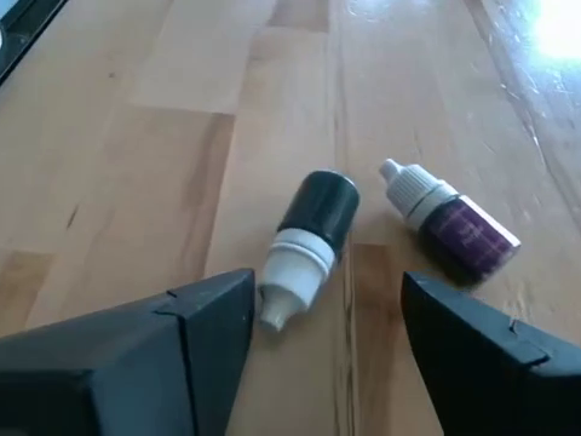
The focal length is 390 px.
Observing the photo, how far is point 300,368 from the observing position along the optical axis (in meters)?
0.103

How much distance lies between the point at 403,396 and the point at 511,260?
0.061m

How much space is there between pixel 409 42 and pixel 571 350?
0.593ft

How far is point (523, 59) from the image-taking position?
0.203m

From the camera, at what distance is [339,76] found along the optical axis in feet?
0.593

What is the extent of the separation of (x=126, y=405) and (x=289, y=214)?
0.078m

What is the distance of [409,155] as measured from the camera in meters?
0.153

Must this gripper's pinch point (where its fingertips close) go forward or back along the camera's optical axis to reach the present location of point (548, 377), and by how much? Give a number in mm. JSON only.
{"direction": "back", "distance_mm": 55}

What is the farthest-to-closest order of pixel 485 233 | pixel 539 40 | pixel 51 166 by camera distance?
pixel 539 40, pixel 51 166, pixel 485 233

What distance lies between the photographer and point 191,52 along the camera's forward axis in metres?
0.182

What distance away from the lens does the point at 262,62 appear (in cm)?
18.2

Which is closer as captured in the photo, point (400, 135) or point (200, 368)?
point (200, 368)

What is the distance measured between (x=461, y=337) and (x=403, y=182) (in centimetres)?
6.2

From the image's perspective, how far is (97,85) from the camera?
163 millimetres

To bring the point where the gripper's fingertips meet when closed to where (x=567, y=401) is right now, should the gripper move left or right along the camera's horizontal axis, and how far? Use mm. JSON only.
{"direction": "right", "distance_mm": 24}

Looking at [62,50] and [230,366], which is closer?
[230,366]

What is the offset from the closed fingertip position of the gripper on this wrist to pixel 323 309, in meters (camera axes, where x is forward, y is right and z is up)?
(0.004, -0.002, -0.007)

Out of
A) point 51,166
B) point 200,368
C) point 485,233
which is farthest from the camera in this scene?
point 51,166

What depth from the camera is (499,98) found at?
18.1 cm

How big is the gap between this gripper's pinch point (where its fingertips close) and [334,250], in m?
0.010

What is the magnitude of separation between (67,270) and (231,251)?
0.156ft

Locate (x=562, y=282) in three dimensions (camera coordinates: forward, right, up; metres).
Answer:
(0.125, 0.088, -0.021)

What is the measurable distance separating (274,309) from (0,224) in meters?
0.089

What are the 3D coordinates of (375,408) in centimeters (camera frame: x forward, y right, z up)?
(9.8, 2.2, -4.8)

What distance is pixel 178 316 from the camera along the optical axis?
63 millimetres

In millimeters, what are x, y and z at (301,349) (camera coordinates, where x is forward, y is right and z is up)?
(106, 3, -35)
